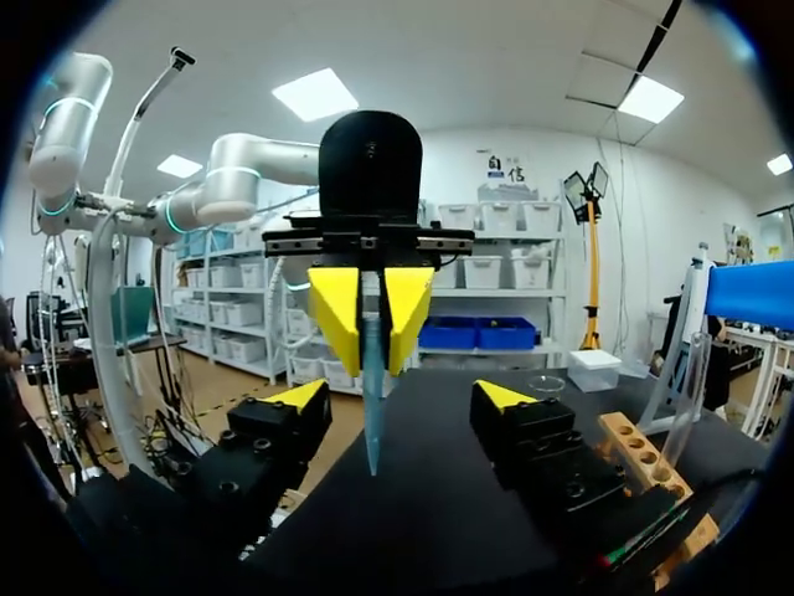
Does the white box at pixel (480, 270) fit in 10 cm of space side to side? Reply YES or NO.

NO

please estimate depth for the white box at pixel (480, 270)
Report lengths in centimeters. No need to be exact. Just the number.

180

